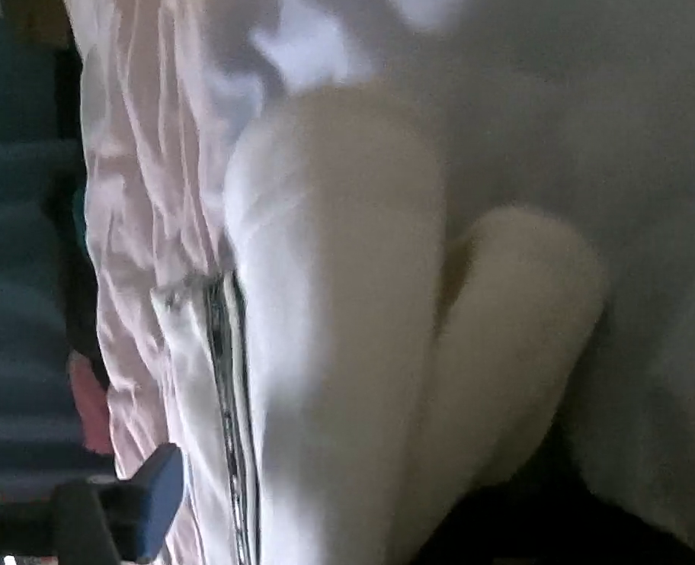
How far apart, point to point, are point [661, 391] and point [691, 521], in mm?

The 3D distance between point [661, 391] and point [691, 521] comes to 22 mm.

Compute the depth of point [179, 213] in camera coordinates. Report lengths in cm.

The camera is separated from point [179, 213] by 31.0 cm.

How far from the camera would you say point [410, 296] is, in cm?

Seen from the camera, point [410, 296] lies at a depth of 7.9 cm.

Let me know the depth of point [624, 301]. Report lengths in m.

From the viewpoint of this photo, point [624, 301] is 0.086 m away.

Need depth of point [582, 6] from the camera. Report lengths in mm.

The distance from the camera to point [582, 6] is 87 mm.

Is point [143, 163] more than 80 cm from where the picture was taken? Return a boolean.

False

